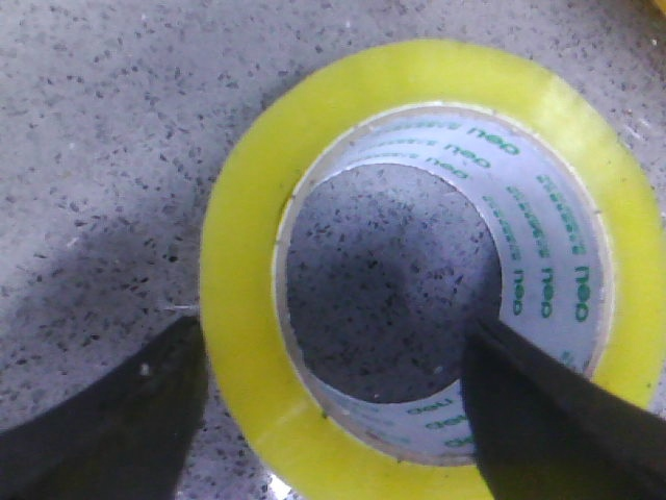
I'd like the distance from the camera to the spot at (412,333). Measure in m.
0.151
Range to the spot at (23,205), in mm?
136
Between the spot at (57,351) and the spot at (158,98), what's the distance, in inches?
2.9
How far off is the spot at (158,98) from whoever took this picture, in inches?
5.7
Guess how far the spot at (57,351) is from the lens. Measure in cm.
13.4
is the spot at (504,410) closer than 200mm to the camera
Yes
